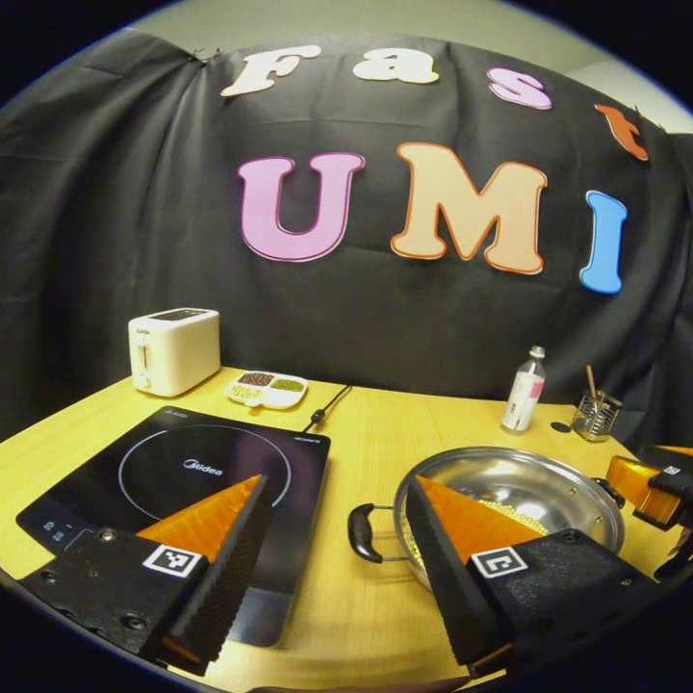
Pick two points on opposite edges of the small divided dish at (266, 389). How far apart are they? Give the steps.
True span ~ 15.6 cm
Edges: (228, 387), (305, 393)
Apparent span = sqrt((305 - 228)**2 + (393 - 387)**2) = 77 px
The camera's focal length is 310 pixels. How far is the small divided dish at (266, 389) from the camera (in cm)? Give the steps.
Distance from the camera = focal length * true span / apparent span = 310 * 15.6 / 77 = 62.8 cm
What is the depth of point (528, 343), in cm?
59.1
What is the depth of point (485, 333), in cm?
60.4
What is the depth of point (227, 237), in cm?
64.9
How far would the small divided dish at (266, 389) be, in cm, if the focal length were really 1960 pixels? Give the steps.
Distance from the camera = focal length * true span / apparent span = 1960 * 15.6 / 77 = 397.1 cm
